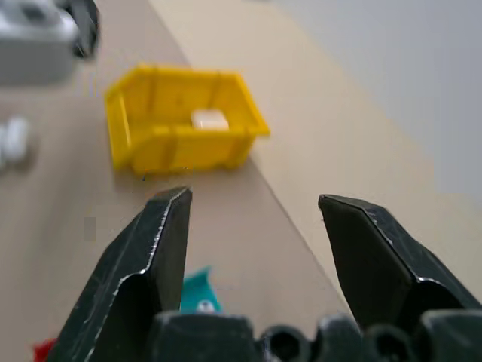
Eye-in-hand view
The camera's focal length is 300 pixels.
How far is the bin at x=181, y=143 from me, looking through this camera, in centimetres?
Somewhere near 31.5cm.
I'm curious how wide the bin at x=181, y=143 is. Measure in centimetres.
It's about 12.4cm across.
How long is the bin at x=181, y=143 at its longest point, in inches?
It comes to about 6.9in.
